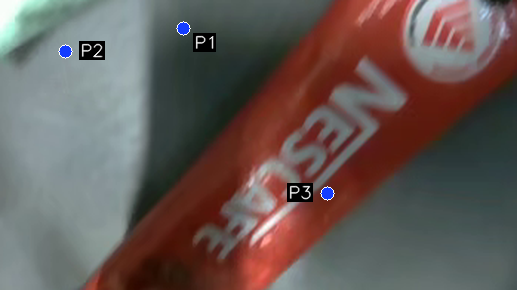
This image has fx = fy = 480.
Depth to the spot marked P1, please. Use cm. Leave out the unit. 8.9
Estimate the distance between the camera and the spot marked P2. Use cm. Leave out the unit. 9.6
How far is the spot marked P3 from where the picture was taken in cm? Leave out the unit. 8.6
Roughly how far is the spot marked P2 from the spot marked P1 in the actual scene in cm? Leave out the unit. 2.4
